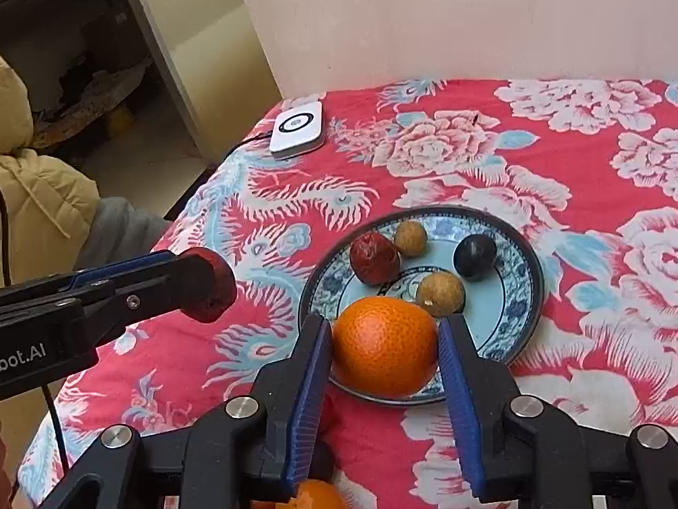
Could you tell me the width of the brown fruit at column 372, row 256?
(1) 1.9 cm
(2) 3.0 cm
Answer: 2
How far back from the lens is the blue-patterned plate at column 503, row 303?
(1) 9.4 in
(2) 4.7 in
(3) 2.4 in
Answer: 1
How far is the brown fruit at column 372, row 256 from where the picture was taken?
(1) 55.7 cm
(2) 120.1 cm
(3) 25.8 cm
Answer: 3
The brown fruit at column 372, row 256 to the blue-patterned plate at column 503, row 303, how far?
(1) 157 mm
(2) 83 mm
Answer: 2
